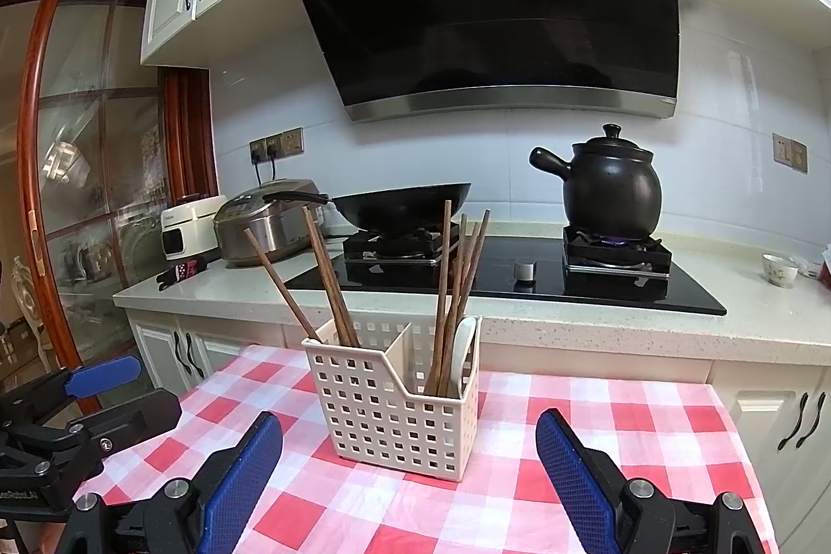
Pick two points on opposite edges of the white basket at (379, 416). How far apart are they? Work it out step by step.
Actual size ~ 15.7 cm
Edge pixels: (386, 466), (392, 315)
Apparent size = sqrt((392 - 386)**2 + (466 - 315)**2) = 151 px
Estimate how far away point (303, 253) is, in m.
0.979
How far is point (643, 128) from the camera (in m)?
0.707
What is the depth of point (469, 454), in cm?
36.1
